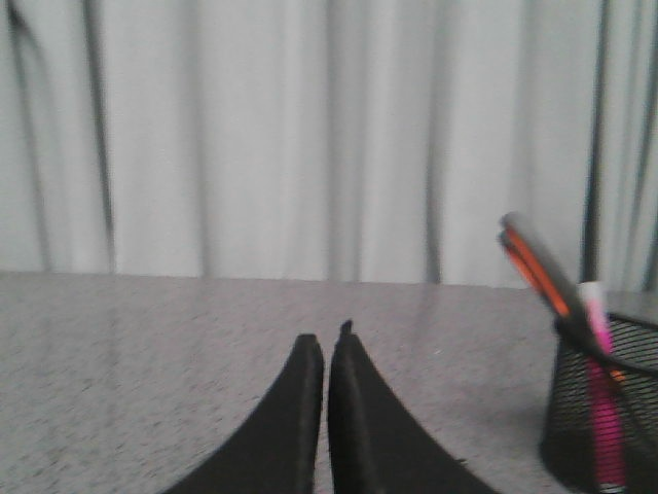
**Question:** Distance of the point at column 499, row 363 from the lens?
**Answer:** 48 centimetres

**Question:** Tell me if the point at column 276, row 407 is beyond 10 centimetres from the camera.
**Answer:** no

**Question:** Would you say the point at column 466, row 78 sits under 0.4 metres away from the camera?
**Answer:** no

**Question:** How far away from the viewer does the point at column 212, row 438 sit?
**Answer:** 34 centimetres

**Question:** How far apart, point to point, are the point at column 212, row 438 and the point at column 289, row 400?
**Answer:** 29 centimetres

